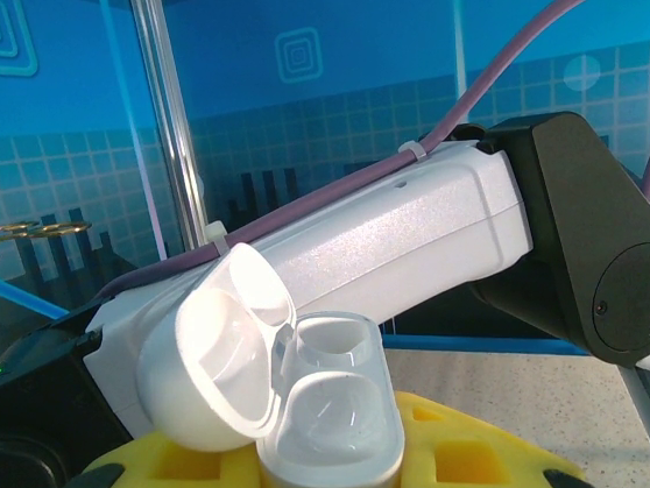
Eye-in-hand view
[request] Which object, the open charging case seen at (337,423) or point (35,20), has more distance to the camera?
[reply] point (35,20)
[request] Estimate the distance between the camera and point (426,121). (Unit: inches) Round it.
[reply] 27 inches
[request] What's the depth to point (545,186), in inches? Round it.
[reply] 7 inches
[request] Figure out whether point (242,373) or point (527,105) is nearer the camera.
[reply] point (242,373)
[request] what depth is point (610,75) at
(Unit: inches) Round it.
[reply] 23 inches
